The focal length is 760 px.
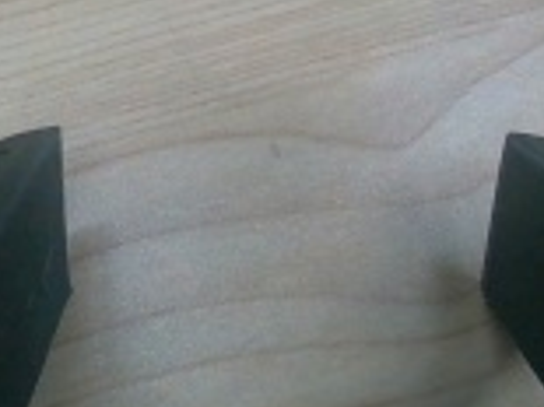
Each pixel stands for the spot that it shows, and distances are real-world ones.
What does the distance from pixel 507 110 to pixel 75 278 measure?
72mm

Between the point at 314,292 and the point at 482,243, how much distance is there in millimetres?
26

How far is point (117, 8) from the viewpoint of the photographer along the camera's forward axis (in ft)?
0.415

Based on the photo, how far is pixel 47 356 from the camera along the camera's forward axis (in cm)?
10.1

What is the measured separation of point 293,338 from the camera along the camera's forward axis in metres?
0.105

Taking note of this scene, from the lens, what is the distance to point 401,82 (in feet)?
0.410

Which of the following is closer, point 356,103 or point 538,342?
point 538,342

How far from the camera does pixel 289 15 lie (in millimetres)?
129

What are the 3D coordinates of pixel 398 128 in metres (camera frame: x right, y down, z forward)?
(0.020, -0.012, 0.121)

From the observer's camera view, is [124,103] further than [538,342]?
Yes

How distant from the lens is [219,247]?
11.0cm

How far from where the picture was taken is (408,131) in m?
0.121

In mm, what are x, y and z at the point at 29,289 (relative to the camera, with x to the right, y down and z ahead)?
(-26, 9, 79)

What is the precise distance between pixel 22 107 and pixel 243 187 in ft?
0.123

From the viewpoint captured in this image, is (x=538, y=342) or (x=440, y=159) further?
(x=440, y=159)

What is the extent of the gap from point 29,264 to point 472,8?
90 mm

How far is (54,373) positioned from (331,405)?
37 millimetres

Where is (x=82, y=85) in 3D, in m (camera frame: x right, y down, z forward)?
(-0.031, -0.019, 0.119)

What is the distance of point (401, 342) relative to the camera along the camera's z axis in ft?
0.350

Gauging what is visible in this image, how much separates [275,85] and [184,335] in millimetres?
43

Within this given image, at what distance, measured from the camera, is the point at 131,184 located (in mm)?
113
